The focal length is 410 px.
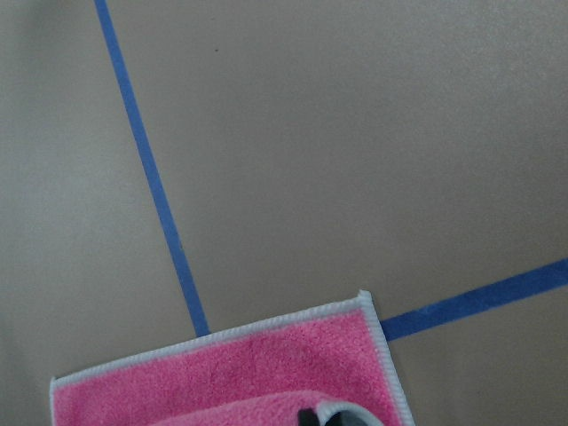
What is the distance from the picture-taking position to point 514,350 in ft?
0.58

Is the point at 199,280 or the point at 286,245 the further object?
the point at 199,280

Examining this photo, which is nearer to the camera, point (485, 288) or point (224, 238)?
point (485, 288)

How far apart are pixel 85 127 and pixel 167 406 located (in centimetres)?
20.5

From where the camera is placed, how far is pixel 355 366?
0.669 ft

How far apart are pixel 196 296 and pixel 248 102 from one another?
0.12 meters

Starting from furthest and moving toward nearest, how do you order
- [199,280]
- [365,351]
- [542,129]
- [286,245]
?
[199,280] → [286,245] → [365,351] → [542,129]

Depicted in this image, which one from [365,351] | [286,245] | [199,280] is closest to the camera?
[365,351]

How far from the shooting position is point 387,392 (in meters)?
0.20

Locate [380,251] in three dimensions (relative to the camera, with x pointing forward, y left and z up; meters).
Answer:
(0.205, -0.048, -0.020)

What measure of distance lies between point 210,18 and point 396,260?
18.9 centimetres

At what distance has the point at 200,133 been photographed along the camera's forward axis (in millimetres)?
259

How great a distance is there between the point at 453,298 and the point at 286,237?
3.55 inches

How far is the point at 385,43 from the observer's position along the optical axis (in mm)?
212

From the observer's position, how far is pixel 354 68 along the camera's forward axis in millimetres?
218

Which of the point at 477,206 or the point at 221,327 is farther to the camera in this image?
the point at 221,327

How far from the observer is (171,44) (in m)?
0.27

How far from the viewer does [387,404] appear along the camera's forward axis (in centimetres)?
19.7

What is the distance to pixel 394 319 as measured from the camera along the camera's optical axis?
20.0 cm

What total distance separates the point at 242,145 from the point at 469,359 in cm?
16.3

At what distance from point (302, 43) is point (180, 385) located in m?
0.21

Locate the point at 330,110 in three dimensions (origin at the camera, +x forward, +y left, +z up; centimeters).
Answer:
(22.2, -2.5, 5.5)

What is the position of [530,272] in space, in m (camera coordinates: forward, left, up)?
(0.177, -0.106, -0.026)
